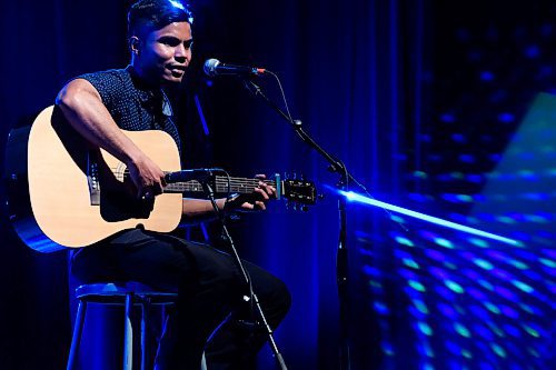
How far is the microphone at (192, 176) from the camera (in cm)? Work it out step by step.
Opposite edges: (164, 176), (214, 175)
Real span across the view ≈ 15.7 cm
Span in the image = √((214 - 164)² + (176 - 175)²) = 50 px
Focal length ≈ 1360 px
Depth = focal length · real span / span in the image = 1360 · 15.7 / 50 = 427.0 cm
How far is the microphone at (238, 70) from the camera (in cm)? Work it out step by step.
Opposite edges: (203, 69), (265, 70)
Real span across the view ≈ 24.3 cm
Span in the image = √((265 - 203)² + (70 - 69)²) = 62 px
Depth = focal length · real span / span in the image = 1360 · 24.3 / 62 = 533.0 cm
